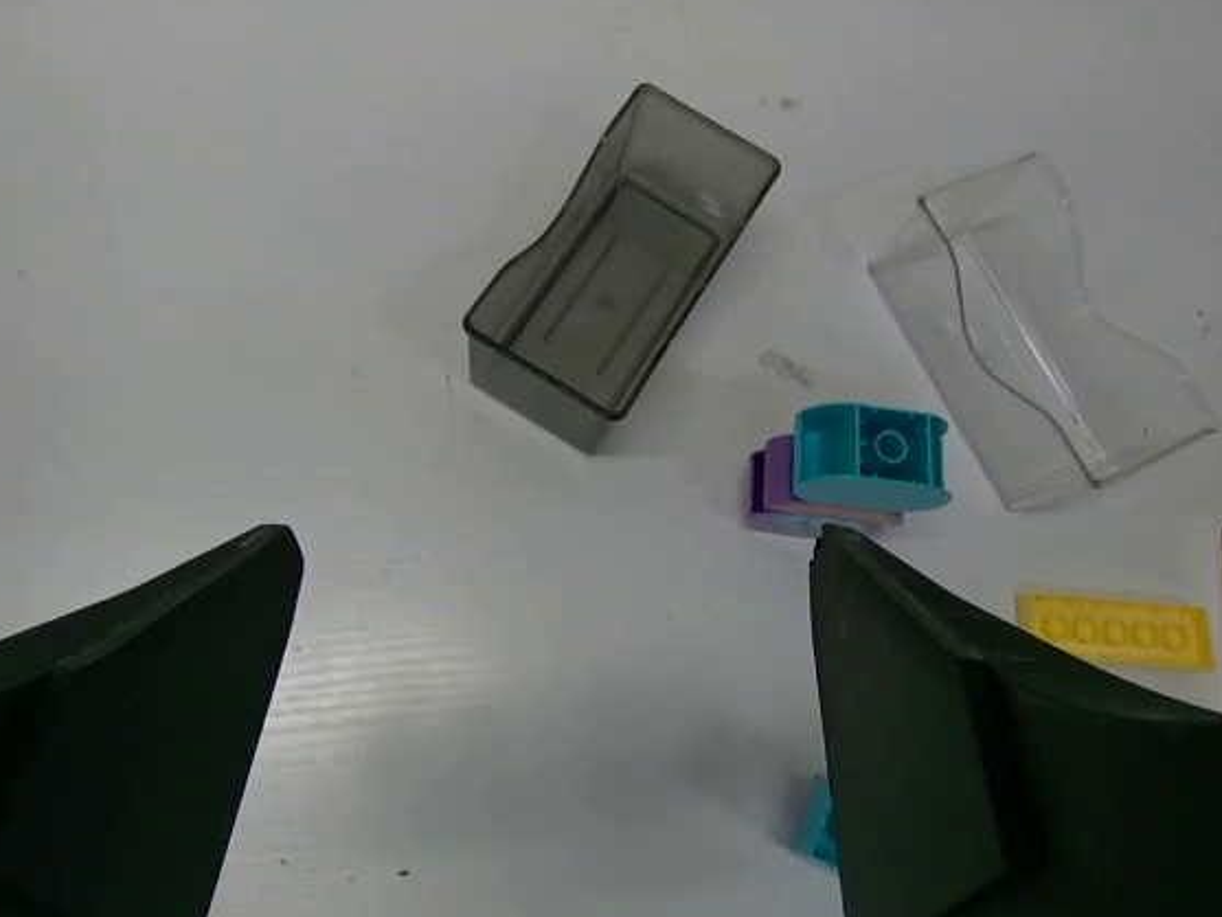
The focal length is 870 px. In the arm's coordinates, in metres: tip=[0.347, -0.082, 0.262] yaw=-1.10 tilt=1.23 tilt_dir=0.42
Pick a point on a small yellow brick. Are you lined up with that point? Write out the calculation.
Small yellow brick: at (1100, 630)
Going straight down, the gripper lands at: (469, 677)
Error right in the image ≈ 0.310 m
Error up in the image ≈ 0.027 m
Image right, in the arm's axes = (cos(yaw), sin(yaw)) = (cos(-1.10), sin(-1.10)) = (0.454, -0.891)
Image up, in the arm's axes = (-sin(yaw), cos(yaw)) = (0.891, 0.454)
Move = error right × image right + error up × image up = 0.310 × (0.454, -0.891) + 0.027 × (0.891, 0.454) = (0.165, -0.264) m
New position = tip + move = (0.347, -0.082) + (0.165, -0.264) = (0.512, -0.346) m
Length of the move = √(0.165² + (-0.264)²) = 0.311 m
Lined up (within 0.02 m)? 0.311 ≥ 0.02, so no
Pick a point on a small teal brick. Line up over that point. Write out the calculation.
Small teal brick: at (872, 457)
Going straight down, the gripper lands at: (469, 677)
Error right in the image ≈ 0.148 m
Error up in the image ≈ 0.077 m
Image right, in the arm's axes = (cos(yaw), sin(yaw)) = (cos(-1.10), sin(-1.10)) = (0.454, -0.891)
Image up, in the arm's axes = (-sin(yaw), cos(yaw)) = (0.891, 0.454)
Move = error right × image right + error up × image up = 0.148 × (0.454, -0.891) + 0.077 × (0.891, 0.454) = (0.136, -0.097) m
New position = tip + move = (0.347, -0.082) + (0.136, -0.097) = (0.483, -0.179) m
Length of the move = √(0.136² + (-0.097)²) = 0.167 m
Already lined up (within 0.02 m)? 0.167 ≥ 0.02, so no
